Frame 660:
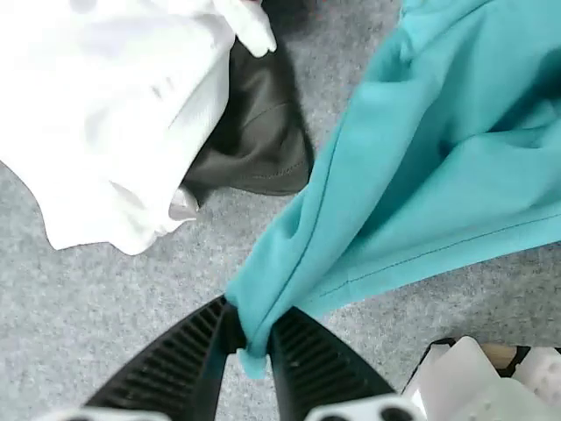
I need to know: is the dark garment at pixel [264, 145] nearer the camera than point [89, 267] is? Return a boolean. true
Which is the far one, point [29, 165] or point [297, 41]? The farther one is point [29, 165].
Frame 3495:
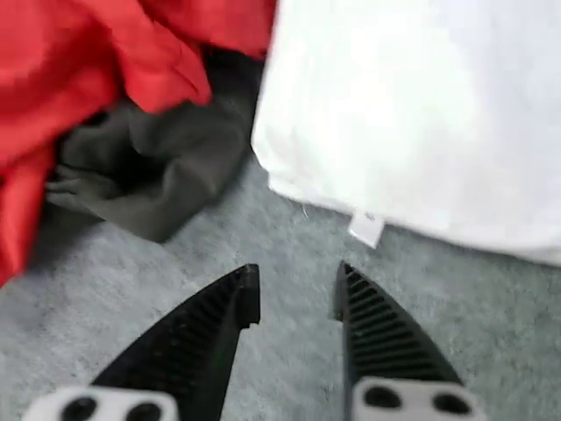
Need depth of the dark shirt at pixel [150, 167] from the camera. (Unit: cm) I'd say 19.9 centimeters.
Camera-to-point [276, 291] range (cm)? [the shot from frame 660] I'd estimate 11.6 centimeters.
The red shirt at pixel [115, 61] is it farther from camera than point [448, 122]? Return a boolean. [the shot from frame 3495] false
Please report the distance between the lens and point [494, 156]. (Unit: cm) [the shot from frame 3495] Point [494, 156] sits about 20.8 centimeters away.
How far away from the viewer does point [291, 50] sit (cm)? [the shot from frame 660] That's 21.8 centimeters.
